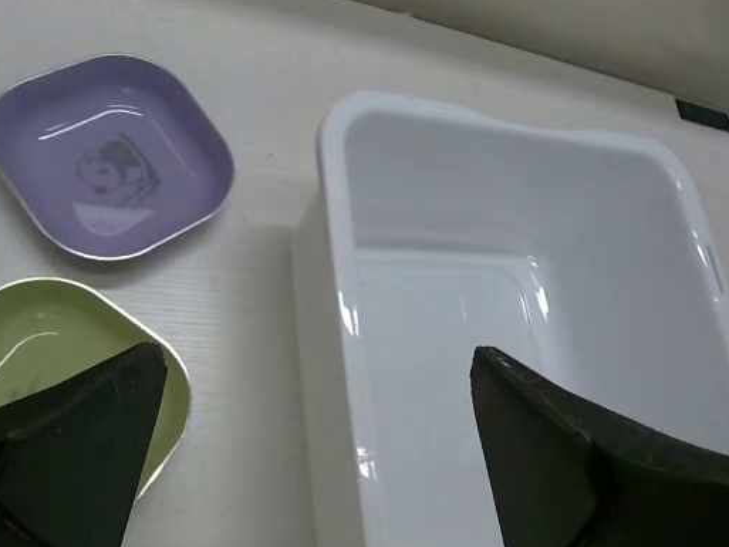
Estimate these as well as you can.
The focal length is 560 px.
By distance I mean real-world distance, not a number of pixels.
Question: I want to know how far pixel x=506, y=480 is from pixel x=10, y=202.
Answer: About 378 mm.

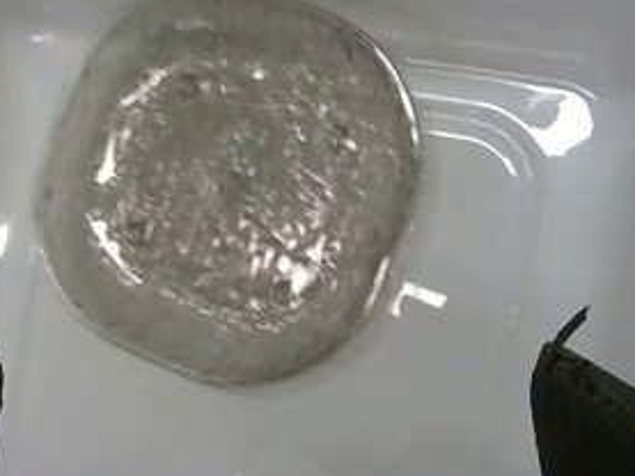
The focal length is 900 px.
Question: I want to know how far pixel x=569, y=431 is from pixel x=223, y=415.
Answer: About 239 mm.

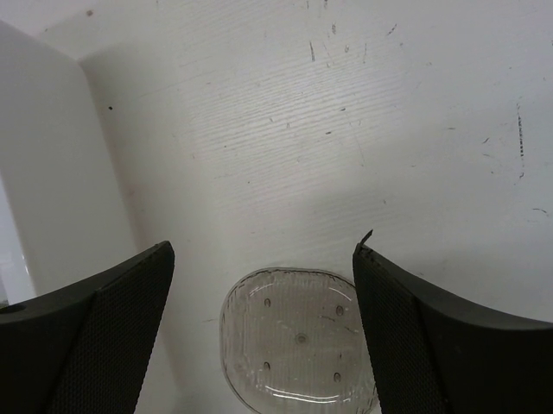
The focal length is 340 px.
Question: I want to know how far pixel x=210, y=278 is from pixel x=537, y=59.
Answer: About 317 mm.

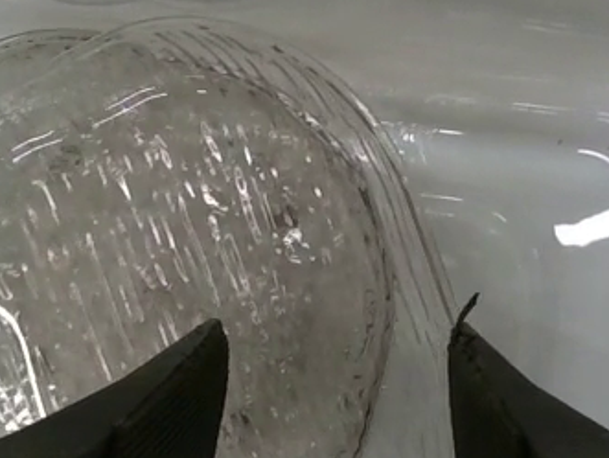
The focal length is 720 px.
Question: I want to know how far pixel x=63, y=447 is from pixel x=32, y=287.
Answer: About 144 mm.

